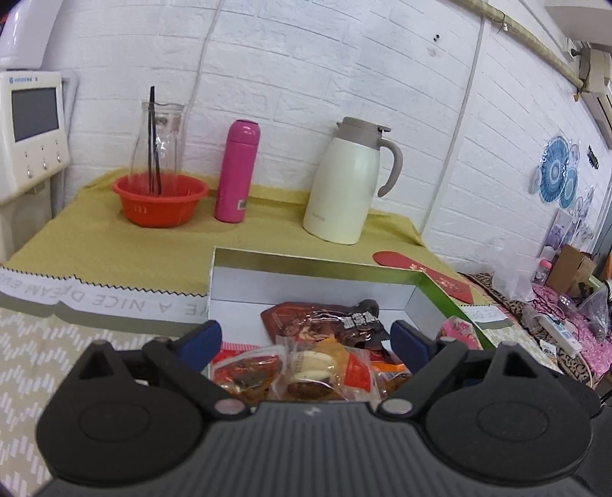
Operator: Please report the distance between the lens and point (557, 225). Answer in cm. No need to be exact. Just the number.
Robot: 105
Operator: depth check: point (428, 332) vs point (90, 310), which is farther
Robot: point (428, 332)
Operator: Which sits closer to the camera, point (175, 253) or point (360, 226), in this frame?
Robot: point (175, 253)
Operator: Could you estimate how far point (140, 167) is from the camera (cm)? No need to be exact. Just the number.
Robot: 41
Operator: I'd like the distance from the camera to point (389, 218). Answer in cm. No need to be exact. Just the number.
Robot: 73
